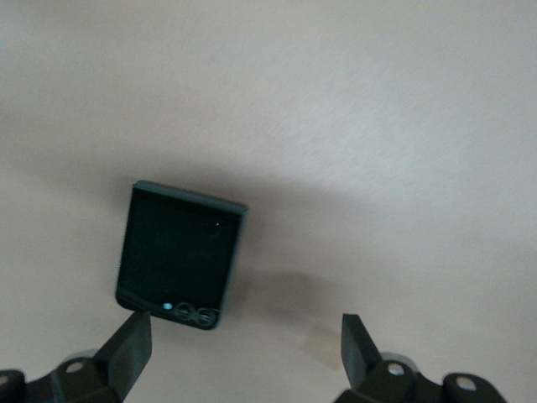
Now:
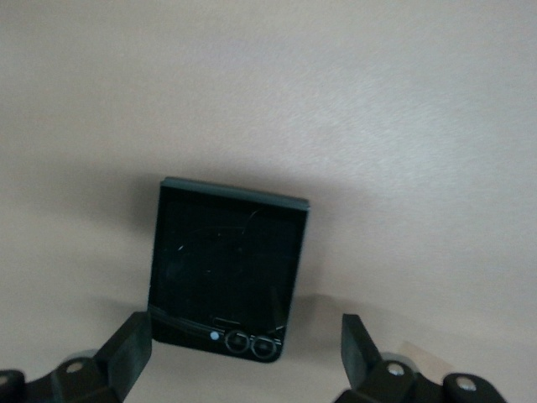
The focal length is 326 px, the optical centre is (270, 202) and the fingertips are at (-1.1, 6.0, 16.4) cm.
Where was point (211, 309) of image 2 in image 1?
[165, 285]
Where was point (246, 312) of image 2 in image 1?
[192, 290]
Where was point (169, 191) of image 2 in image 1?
[139, 192]
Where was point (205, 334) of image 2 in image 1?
[159, 304]
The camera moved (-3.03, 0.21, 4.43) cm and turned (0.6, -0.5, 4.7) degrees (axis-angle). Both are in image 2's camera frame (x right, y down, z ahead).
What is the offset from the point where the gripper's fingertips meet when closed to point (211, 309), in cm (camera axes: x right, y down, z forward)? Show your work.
Match in image 1: (165, 285)
Lens distortion: small
With the camera's turn undone = (165, 285) rotated by (-0.6, 0.5, -4.7) degrees = (175, 297)
Shift in x = 175 - 211 = -36 px
Pixels from centre = 175 - 270 = -95 px
Depth = (focal length * move right - pixels from centre * move ahead) / shift = (326 * (-3.03) - (-95) * 4.43) / (-36) = (-987.78 - (-420.85)) / (-36) = -566.93 / (-36) = 15.7 cm
Right of the camera = (x - centre x) * depth / focal length = (211 - 270) * 15.7 / 326 = -2.8 cm
Down from the camera = (y - centre y) * depth / focal length = (309 - 202) * 15.7 / 326 = 5.2 cm
Offset = (right, down, depth) - fingertips = (-2.8, 5.2, 15.7) - (-1.1, 6.0, 16.4) = (-1.7, -0.8, -0.7) cm
Would closing now pinch that exact spot? yes
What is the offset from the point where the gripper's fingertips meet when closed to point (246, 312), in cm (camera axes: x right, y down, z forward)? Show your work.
Match in image 1: (192, 290)
Lens distortion: small
With the camera's turn undone = (192, 290) rotated by (-0.6, 0.5, -4.7) degrees = (202, 299)
Shift in x = 202 - 246 = -44 px
Pixels from centre = 202 - 270 = -68 px
Depth = (focal length * move right - pixels from centre * move ahead) / shift = (326 * (-3.03) - (-68) * 4.43) / (-44) = (-987.78 - (-301.24)) / (-44) = -686.54 / (-44) = 15.6 cm
Right of the camera = (x - centre x) * depth / focal length = (246 - 270) * 15.6 / 326 = -1.1 cm
Down from the camera = (y - centre y) * depth / focal length = (312 - 202) * 15.6 / 326 = 5.3 cm
Offset = (right, down, depth) - fingertips = (-1.1, 5.3, 15.6) - (-1.1, 6.0, 16.4) = (0.0, -0.7, -0.8) cm
Would closing now pinch that exact spot? yes
